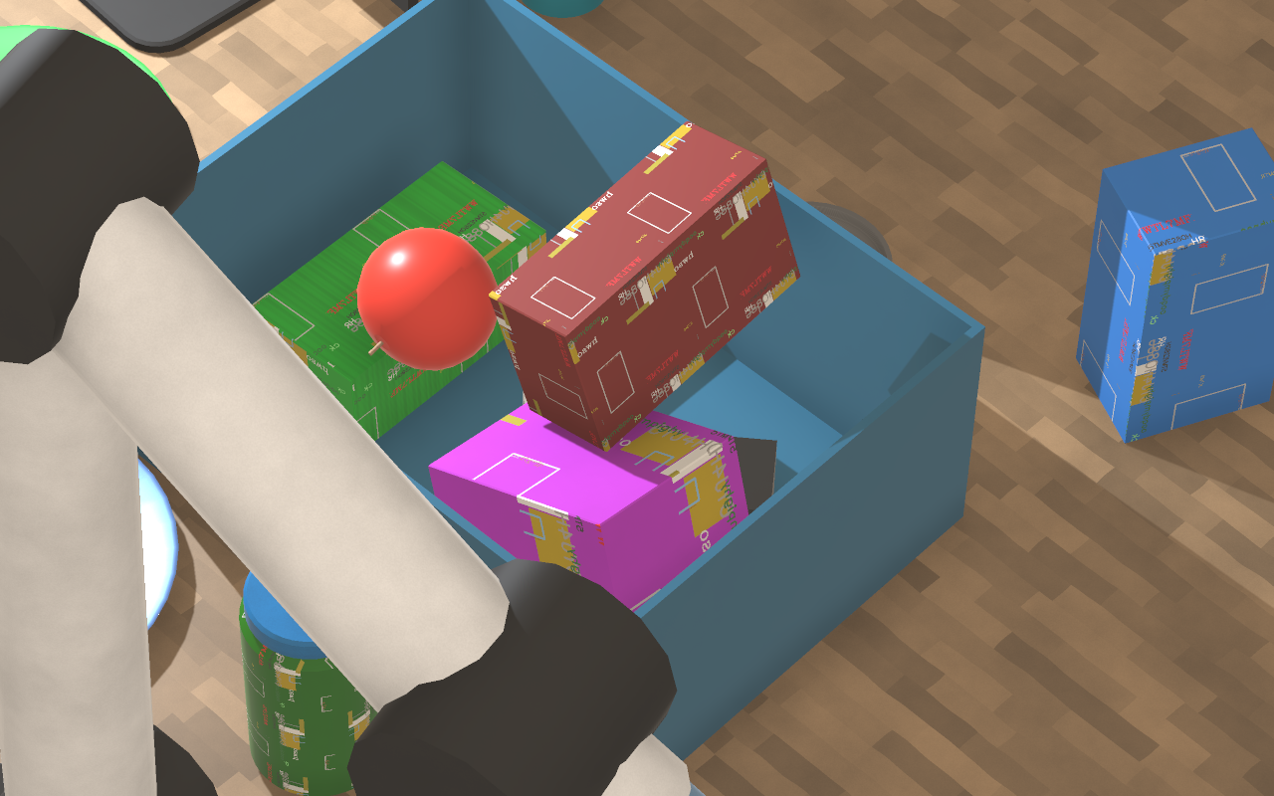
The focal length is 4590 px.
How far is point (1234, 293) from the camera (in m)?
2.624
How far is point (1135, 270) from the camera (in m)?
2.604
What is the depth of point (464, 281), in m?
2.587
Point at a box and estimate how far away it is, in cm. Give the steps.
Position in the image: (646, 285)
Edge pixels: (525, 393), (770, 171)
Size in pixels = √((770 − 525)² + (393 − 171)²) = 331 px
Physical size ≈ 18.2 cm
Distance from the camera = focal length × physical size / size in pixels = 4590 × 18.2 / 331 = 252.4 cm
